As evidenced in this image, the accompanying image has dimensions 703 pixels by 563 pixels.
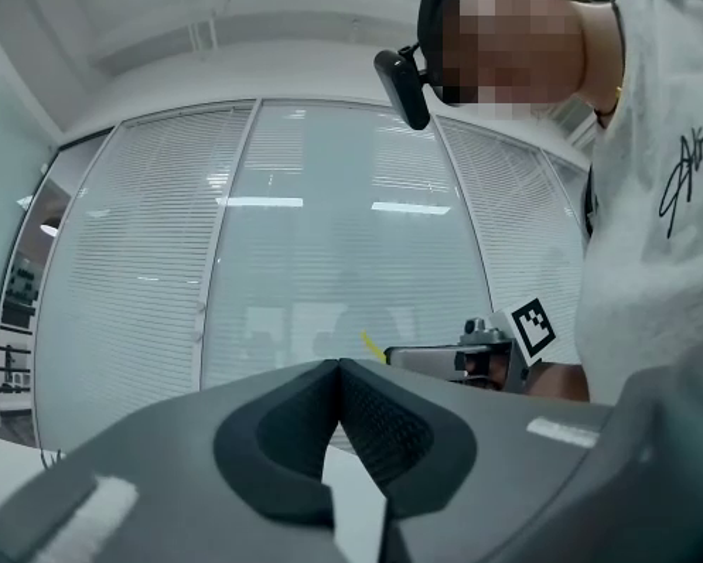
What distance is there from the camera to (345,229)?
0.785 meters

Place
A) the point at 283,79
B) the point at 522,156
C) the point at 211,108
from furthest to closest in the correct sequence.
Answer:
the point at 522,156
the point at 283,79
the point at 211,108

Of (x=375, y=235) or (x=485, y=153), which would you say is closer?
(x=375, y=235)

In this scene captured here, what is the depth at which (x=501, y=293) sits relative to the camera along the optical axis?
813mm

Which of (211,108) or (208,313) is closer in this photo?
(208,313)

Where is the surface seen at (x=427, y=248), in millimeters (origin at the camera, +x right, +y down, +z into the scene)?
(305, -128, 816)

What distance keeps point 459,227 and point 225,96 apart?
58.56 inches

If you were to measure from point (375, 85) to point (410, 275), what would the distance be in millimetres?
1295

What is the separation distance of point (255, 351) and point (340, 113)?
3.996ft

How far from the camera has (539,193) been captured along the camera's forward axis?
106.7 centimetres

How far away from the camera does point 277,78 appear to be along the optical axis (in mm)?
962

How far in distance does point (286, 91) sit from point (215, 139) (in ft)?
1.719

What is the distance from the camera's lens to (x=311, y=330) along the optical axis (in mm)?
680

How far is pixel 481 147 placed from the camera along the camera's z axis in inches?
42.29

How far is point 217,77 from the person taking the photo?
909mm

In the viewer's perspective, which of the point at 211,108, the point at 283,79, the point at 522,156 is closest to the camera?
the point at 211,108

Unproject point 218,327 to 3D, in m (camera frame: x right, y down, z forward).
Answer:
(-0.437, 0.161, 0.636)

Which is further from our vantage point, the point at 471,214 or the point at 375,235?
the point at 471,214

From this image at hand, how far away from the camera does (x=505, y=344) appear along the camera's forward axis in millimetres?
204

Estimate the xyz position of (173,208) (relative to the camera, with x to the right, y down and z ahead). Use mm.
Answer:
(-758, -291, 705)

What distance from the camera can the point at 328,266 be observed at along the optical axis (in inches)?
29.16

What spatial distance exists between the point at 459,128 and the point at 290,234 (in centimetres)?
128.4

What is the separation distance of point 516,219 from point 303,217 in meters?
1.088
